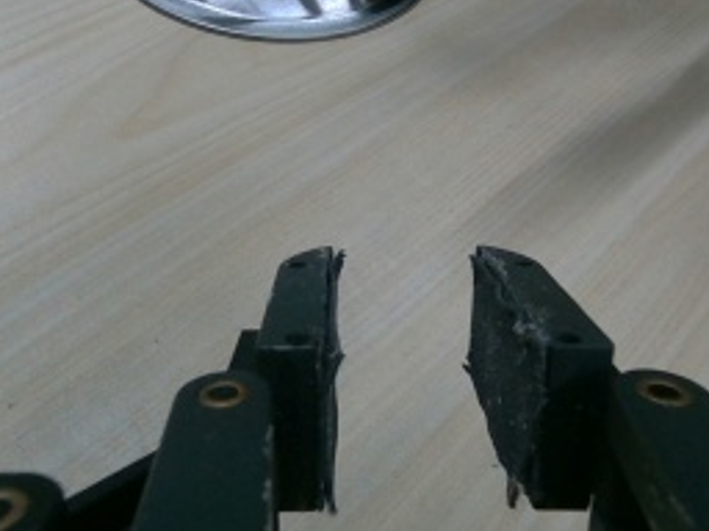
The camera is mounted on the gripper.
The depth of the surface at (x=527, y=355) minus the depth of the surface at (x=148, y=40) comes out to -14 centimeters.
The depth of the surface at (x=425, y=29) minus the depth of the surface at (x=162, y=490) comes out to 18 centimeters.
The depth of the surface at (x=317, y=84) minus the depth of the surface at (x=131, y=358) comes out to 6 centimeters.
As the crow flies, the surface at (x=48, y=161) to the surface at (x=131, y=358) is 7 centimeters.
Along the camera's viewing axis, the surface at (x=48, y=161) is 18 centimeters out.
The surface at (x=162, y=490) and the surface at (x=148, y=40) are 20 centimeters apart.
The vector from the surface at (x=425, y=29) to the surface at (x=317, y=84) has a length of 6 centimeters.
